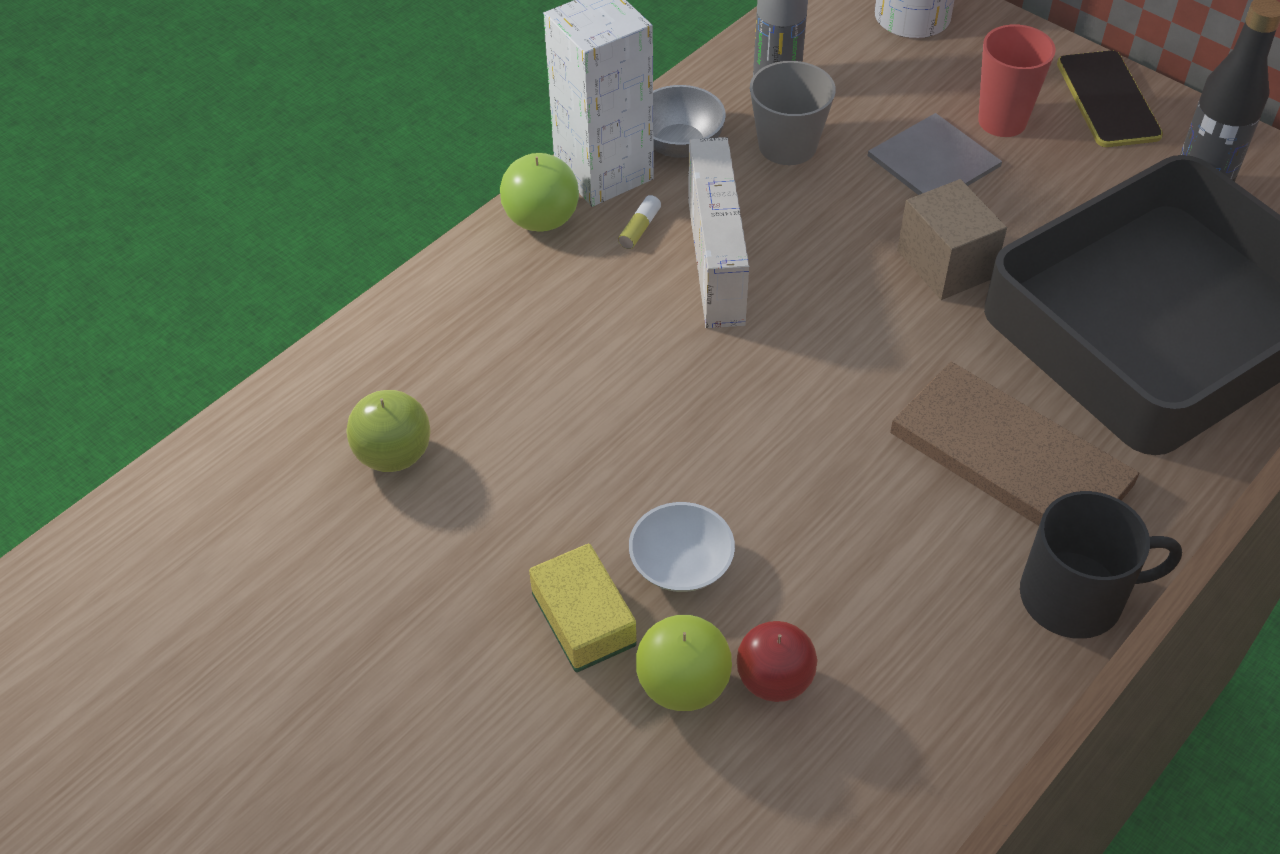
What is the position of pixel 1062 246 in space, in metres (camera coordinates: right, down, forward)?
(0.418, -0.178, 1.496)

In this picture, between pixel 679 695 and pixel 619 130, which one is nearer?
pixel 679 695

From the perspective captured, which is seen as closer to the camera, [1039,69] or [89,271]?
[1039,69]

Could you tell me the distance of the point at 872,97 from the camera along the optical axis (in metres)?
1.680

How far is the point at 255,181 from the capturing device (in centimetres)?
298.1

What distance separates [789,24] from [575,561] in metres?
0.674

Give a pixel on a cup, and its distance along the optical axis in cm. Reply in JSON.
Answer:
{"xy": [790, 97], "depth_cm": 162.4}

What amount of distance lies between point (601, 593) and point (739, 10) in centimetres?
233.1

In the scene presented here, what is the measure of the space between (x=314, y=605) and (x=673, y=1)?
7.697 feet

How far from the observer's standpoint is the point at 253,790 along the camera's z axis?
1.174m

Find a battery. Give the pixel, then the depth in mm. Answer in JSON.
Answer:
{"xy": [639, 222], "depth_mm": 1536}

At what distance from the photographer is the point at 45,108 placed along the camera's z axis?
312.6 cm

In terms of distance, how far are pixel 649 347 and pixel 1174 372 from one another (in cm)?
49.5

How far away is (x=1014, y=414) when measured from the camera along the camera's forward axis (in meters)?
1.372

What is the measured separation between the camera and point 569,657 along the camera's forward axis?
123.2cm

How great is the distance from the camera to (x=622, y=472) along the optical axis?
1.362 m

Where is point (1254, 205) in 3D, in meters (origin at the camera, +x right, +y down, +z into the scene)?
(0.599, -0.216, 1.475)

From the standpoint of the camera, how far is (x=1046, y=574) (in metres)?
1.213

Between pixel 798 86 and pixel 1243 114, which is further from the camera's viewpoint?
pixel 798 86
